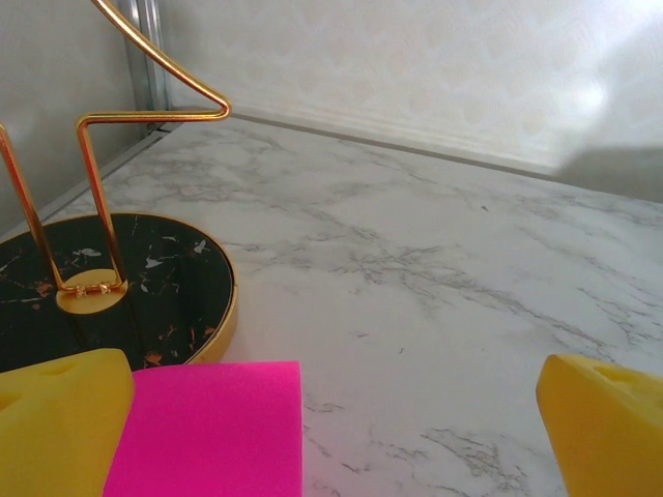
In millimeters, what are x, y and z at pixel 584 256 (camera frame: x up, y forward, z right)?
(-8, 339, 215)

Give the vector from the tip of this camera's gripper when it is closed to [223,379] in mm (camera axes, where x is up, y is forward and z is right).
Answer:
(-13, 36, -36)

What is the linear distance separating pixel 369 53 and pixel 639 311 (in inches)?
13.34

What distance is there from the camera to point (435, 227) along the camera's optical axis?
0.347 m

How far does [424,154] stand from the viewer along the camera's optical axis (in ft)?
1.537

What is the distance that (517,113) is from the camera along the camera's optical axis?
43.3 cm

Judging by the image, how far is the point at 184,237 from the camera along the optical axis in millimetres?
265

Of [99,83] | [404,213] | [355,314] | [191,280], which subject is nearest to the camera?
[191,280]

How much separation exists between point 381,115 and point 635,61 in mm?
248

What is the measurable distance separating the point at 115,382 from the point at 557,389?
9.8 cm

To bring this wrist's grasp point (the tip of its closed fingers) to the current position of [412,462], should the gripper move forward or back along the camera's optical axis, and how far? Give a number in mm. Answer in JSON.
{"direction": "forward", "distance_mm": 94}

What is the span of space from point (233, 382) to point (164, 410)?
22 mm

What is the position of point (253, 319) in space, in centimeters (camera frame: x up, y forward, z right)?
(-4.4, 24.6, -4.6)

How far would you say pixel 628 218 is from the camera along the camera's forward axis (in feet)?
1.305

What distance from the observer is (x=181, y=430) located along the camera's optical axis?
0.118 meters

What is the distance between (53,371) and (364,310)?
20.0cm

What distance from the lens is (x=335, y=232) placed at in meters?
0.324

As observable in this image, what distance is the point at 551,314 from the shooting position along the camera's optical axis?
279 millimetres

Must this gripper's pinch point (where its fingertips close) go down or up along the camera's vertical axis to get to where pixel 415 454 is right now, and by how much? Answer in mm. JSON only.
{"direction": "down", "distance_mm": 69}

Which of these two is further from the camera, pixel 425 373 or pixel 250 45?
pixel 250 45

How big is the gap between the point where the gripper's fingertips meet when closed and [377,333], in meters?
0.157

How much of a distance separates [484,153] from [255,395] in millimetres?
425

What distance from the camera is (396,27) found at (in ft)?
1.333

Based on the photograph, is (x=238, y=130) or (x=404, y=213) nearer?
(x=404, y=213)

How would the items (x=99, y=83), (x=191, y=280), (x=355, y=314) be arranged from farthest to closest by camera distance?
(x=99, y=83), (x=355, y=314), (x=191, y=280)

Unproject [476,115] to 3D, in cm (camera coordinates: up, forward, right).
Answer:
(14.4, 44.3, 16.0)
